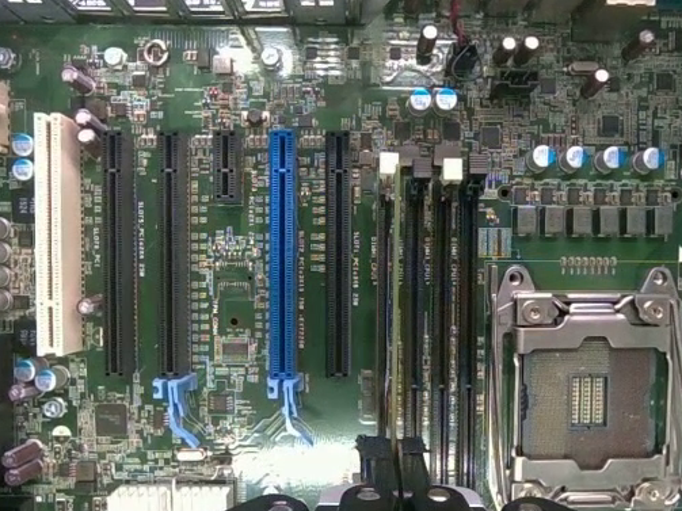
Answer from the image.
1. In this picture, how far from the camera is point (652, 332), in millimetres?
191 mm
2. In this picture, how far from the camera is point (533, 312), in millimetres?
195 mm
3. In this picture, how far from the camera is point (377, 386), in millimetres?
201 mm
